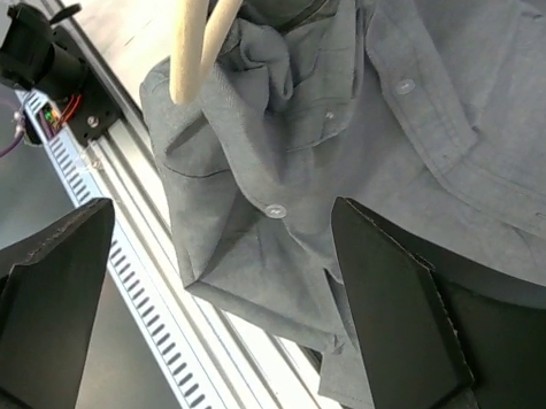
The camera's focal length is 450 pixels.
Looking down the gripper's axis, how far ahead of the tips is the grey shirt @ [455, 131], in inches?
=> Around 5.6 inches
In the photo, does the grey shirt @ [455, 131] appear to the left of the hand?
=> No
